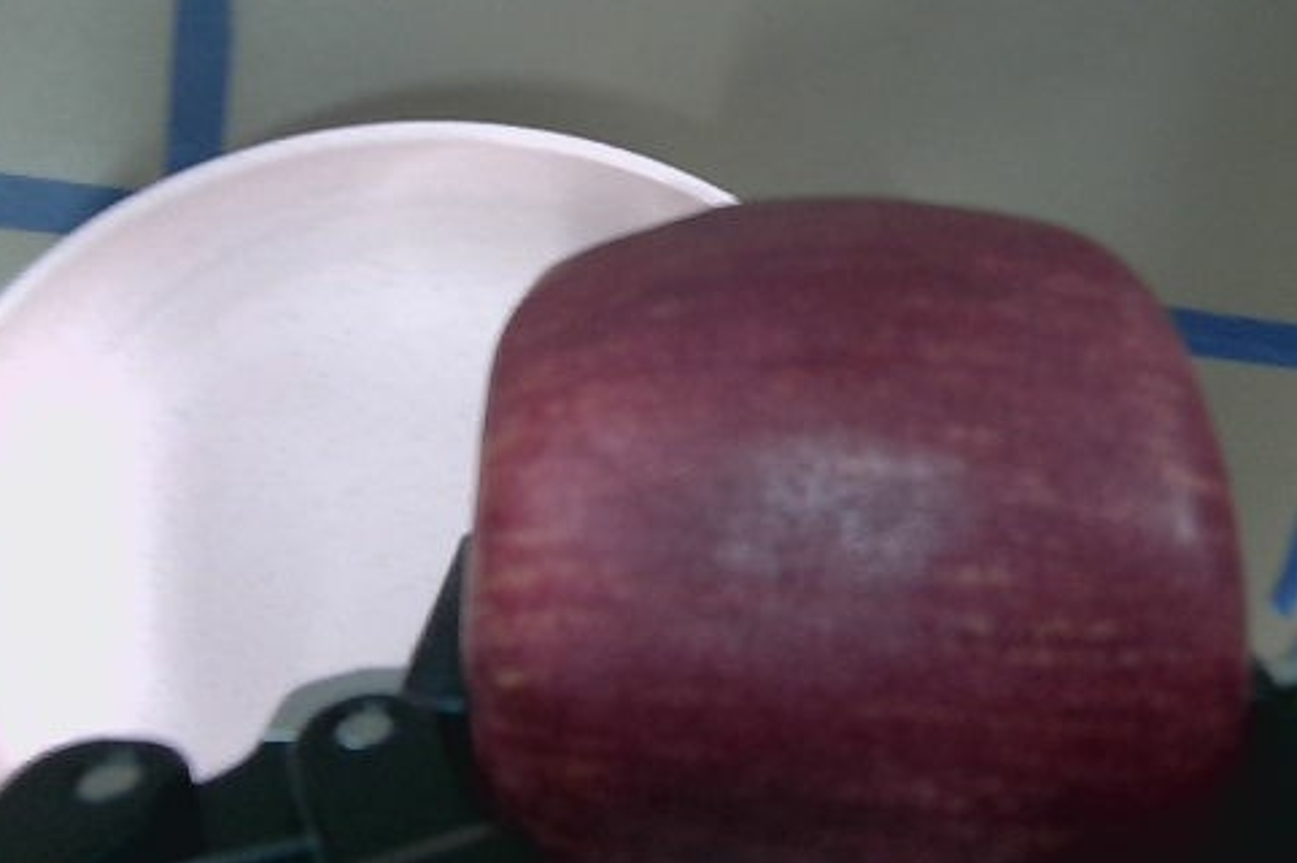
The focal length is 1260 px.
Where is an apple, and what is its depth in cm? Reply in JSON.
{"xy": [853, 640], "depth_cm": 10.2}
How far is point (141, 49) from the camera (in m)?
0.22
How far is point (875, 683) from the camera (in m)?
0.10
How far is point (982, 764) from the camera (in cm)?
10.2
